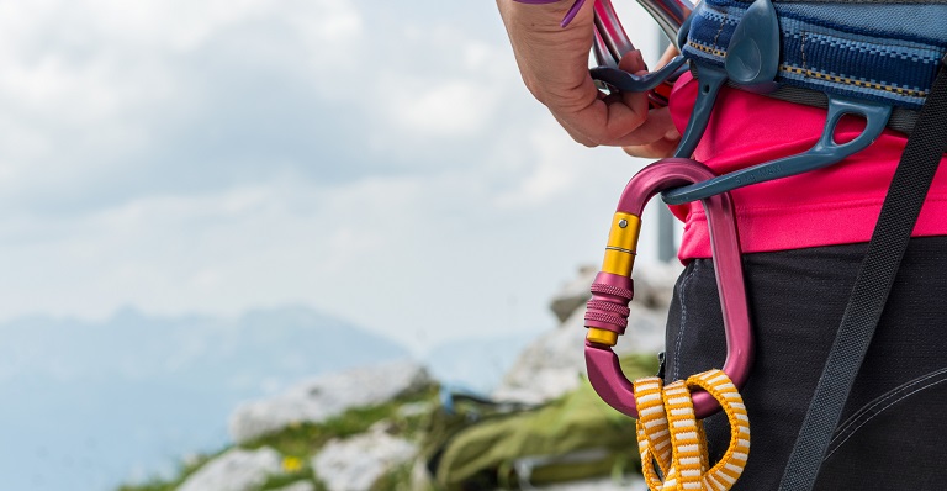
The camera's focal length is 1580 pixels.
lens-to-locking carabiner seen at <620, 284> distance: 67 cm
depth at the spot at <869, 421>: 64 cm
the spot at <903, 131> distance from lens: 64 cm
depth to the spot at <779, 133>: 65 cm
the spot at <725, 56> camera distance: 66 cm
